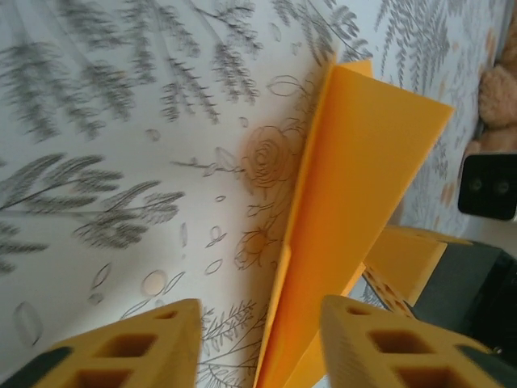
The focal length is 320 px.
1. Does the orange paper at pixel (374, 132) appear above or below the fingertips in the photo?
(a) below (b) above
b
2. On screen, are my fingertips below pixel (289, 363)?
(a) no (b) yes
a
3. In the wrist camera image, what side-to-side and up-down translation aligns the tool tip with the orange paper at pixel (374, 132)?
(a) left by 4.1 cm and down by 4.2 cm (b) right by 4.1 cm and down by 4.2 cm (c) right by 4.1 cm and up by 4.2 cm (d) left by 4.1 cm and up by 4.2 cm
c
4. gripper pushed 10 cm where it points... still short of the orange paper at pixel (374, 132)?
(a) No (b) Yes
a
